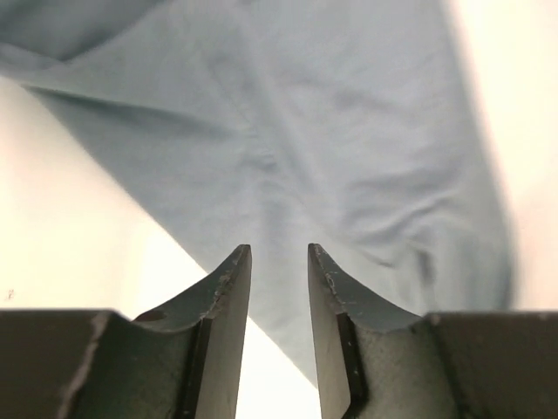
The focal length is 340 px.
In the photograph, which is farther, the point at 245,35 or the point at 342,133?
the point at 342,133

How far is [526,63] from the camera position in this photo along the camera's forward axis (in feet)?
1.042

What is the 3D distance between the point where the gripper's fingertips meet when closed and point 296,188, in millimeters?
111

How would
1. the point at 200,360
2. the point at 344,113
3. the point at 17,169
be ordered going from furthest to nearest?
the point at 344,113 → the point at 17,169 → the point at 200,360

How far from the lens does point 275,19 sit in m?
0.221

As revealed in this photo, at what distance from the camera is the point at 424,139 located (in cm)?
28.1

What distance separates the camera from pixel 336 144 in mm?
257

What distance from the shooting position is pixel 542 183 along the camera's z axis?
1.226 ft

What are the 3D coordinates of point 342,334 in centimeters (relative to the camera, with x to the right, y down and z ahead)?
(1.2, 2.7, 7.1)

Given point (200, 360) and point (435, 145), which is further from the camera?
point (435, 145)

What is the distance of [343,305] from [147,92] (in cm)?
17.9

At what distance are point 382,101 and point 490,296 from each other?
0.863ft

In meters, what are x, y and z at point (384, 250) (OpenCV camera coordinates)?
(0.087, 0.039, 0.295)

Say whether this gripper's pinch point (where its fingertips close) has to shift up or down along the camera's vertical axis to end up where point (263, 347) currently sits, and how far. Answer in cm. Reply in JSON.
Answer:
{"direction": "down", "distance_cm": 10.1}

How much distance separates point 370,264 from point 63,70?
0.255 m

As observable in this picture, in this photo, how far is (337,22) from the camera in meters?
0.237

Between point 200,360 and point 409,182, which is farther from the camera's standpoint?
point 409,182

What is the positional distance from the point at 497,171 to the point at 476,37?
126mm

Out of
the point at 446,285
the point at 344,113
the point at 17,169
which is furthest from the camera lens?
the point at 446,285

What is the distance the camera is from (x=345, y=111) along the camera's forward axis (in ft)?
0.833

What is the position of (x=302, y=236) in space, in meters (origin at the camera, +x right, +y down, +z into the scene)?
(0.015, 0.023, 0.266)

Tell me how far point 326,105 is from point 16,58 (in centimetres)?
18.5

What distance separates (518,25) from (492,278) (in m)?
0.246

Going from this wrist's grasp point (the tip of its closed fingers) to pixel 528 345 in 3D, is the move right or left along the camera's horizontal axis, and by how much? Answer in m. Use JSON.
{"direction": "right", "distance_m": 0.025}

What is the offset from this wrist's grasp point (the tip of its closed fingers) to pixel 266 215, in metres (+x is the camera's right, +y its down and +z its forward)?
(-0.011, -0.011, 0.102)

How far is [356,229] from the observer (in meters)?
0.279

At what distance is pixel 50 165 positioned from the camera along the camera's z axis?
0.194 meters
